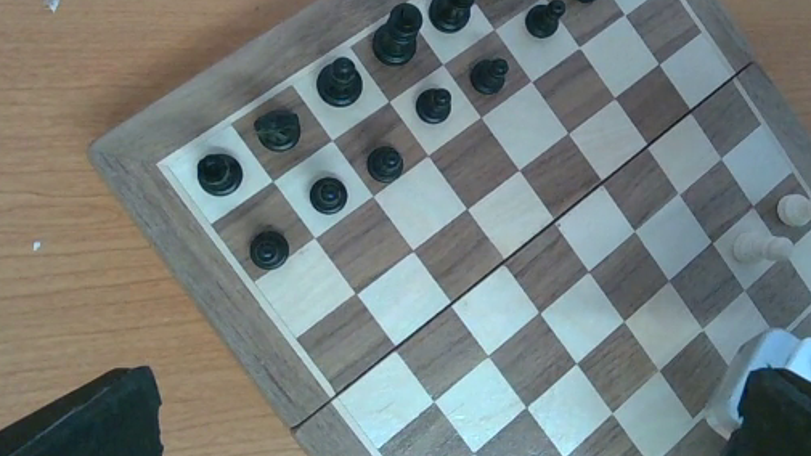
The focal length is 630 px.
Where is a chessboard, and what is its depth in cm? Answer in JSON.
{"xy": [468, 206], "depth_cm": 28.4}
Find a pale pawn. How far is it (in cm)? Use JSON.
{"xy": [795, 209], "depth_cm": 31.1}
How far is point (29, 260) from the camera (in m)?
0.265
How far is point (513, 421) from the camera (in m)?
0.280
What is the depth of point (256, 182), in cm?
26.4
